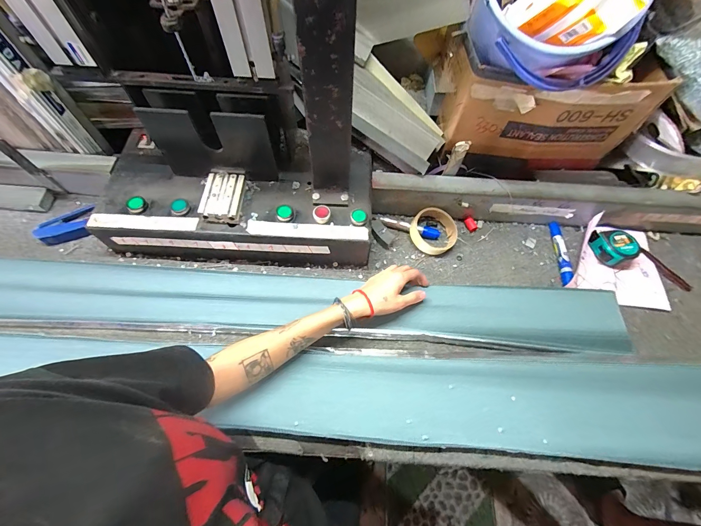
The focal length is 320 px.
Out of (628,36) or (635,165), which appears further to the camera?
(635,165)

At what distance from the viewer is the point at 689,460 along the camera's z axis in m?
0.429

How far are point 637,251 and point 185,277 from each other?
783 mm

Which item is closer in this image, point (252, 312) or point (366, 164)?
point (252, 312)

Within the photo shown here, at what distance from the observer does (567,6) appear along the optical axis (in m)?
0.367

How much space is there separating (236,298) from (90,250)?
0.947 feet

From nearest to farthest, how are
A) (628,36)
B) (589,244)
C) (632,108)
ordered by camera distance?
(628,36), (632,108), (589,244)

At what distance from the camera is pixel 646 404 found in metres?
0.461

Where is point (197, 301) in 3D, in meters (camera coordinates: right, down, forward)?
(-0.245, 0.062, 0.507)

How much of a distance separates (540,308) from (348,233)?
0.341 meters

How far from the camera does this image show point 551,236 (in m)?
0.609

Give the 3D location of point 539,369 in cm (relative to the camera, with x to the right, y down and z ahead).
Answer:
(28.6, 16.1, 47.8)

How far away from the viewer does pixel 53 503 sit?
0.583ft

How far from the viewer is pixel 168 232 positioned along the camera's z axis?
0.500 m

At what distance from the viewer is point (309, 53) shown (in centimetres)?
32.9

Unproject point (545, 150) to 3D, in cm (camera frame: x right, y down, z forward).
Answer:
(36.0, -20.8, 58.4)

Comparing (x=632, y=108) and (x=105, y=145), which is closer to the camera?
(x=632, y=108)

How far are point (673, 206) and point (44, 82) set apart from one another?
1.034 meters

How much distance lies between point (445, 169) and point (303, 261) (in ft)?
0.989

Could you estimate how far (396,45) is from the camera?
59.8 centimetres

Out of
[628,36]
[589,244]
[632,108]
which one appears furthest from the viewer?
[589,244]

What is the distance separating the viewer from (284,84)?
416mm

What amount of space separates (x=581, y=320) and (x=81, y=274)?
2.678ft
